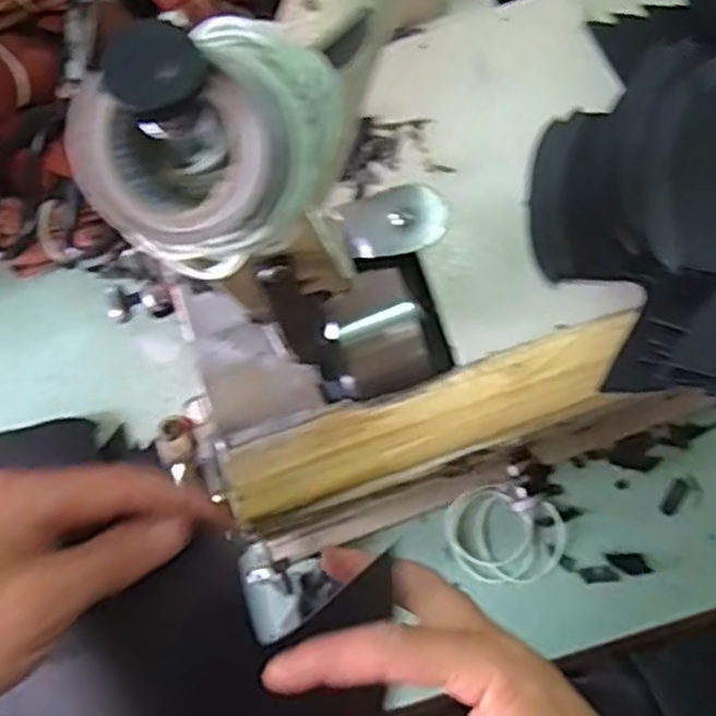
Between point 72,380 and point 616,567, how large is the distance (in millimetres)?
371

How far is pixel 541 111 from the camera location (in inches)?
14.82

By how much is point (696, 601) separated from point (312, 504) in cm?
25.6

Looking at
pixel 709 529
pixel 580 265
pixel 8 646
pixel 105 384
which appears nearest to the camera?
pixel 8 646

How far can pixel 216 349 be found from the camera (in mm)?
388

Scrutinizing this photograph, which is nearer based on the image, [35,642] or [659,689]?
[35,642]

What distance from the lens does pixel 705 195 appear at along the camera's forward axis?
0.315 m

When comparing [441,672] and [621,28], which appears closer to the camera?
[441,672]

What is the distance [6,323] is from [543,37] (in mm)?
397

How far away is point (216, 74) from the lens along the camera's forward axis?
6.85 inches

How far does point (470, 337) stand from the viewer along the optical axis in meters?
0.367

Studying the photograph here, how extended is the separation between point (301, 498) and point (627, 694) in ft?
0.881

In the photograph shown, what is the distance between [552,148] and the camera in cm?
37.3

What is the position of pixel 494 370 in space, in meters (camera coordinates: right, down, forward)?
(0.066, 0.006, 0.366)

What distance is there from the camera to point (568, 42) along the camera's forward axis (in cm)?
38.0

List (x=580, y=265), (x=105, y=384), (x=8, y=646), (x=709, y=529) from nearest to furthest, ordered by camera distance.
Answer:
(x=8, y=646) → (x=580, y=265) → (x=709, y=529) → (x=105, y=384)

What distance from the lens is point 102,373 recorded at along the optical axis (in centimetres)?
53.5

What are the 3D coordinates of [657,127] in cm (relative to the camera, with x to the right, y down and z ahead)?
(13.3, -10.2, 32.3)

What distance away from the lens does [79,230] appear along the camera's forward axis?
0.511m

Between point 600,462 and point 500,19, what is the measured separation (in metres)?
0.278

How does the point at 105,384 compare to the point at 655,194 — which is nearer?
the point at 655,194

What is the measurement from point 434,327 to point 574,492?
0.181m

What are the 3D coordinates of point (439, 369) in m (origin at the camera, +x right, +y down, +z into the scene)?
(0.040, 0.005, 0.373)
